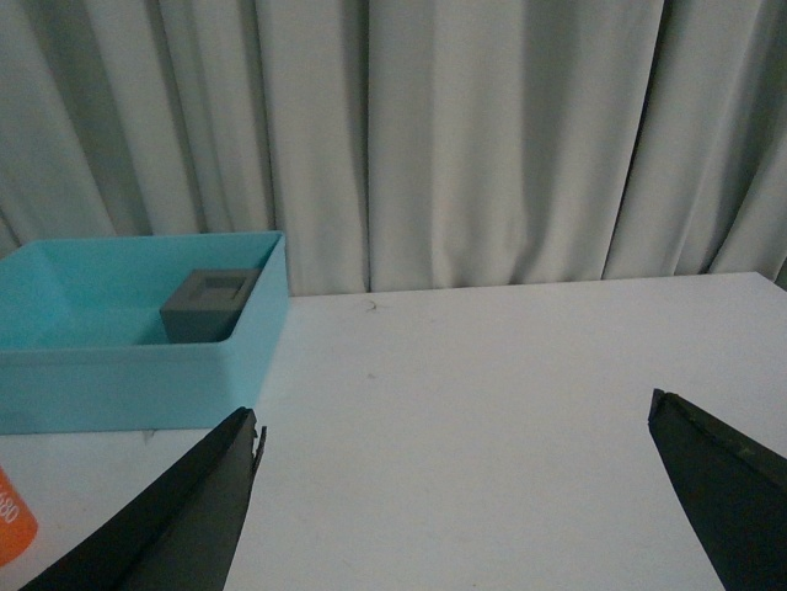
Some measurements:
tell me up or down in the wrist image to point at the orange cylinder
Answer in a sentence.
To be aimed dead at the orange cylinder, I should move in my camera view down.
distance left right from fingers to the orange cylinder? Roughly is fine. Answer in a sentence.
Compared with the fingertips, the orange cylinder sits off to the side by 28 cm to the left.
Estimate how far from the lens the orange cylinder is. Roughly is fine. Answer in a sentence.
The scene depth at the orange cylinder is 36 cm.
